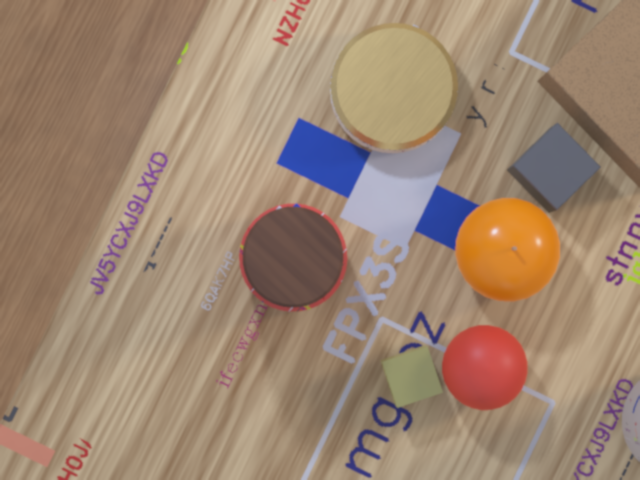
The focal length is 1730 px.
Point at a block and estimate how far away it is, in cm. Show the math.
Position in the image: (411, 376)
Opposite edges: (403, 352), (419, 399)
Apparent size = √((419 - 403)² + (399 - 352)²) = 50 px
Real size ≈ 3.3 cm
Depth = focal length × real size / apparent size = 1730 × 3.3 / 50 = 114.2 cm
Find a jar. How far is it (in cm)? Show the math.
Position in the image: (293, 257)
Opposite edges: (255, 219), (331, 295)
Apparent size = √((331 - 255)² + (295 - 219)²) = 107 px
Real size ≈ 6.9 cm
Depth = focal length × real size / apparent size = 1730 × 6.9 / 107 = 111.6 cm
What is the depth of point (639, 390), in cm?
115.0
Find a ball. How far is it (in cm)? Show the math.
Position in the image: (484, 367)
Opposite edges: (442, 367), (527, 367)
Apparent size = 527 - 442 = 85 px
Real size ≈ 5.6 cm
Depth = focal length × real size / apparent size = 1730 × 5.6 / 85 = 114.0 cm
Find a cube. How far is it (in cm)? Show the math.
Position in the image: (553, 168)
Opposite edges: (528, 192), (578, 144)
Apparent size = √((578 - 528)² + (192 - 144)²) = 69 px
Real size ≈ 4.9 cm
Depth = focal length × real size / apparent size = 1730 × 4.9 / 69 = 122.9 cm
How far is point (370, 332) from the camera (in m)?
1.182
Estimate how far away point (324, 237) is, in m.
1.074
